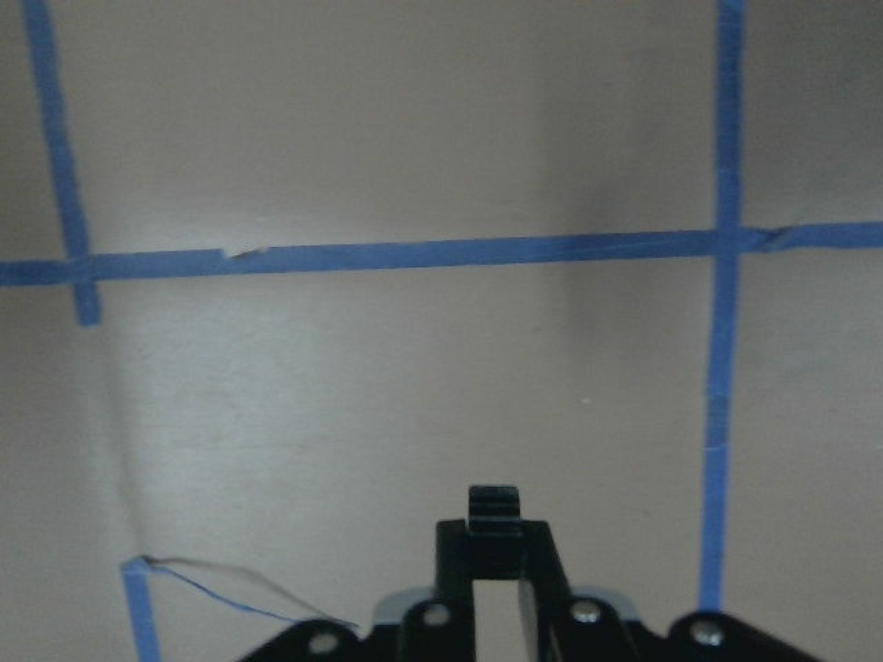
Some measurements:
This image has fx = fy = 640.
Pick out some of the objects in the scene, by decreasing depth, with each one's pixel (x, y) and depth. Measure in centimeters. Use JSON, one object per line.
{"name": "blue tape", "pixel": [708, 520], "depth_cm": 27.3}
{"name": "blue tape", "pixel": [135, 573], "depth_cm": 27.2}
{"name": "blue tape", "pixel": [854, 235], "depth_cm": 24.6}
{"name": "blue tape", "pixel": [37, 22], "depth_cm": 22.1}

